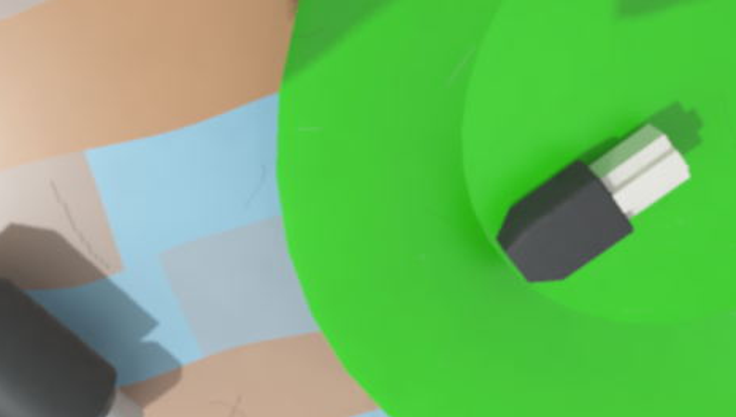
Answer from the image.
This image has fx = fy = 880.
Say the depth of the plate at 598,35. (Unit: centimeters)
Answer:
17.4
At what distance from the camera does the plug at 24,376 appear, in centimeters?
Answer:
16.4
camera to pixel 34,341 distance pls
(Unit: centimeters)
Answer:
16.6
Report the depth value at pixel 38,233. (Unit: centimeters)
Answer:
17.7
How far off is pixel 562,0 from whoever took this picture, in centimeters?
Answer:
17.0
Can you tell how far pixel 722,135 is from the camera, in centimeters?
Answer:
18.8
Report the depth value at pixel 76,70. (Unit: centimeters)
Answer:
16.5
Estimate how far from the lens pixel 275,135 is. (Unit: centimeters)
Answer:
17.7
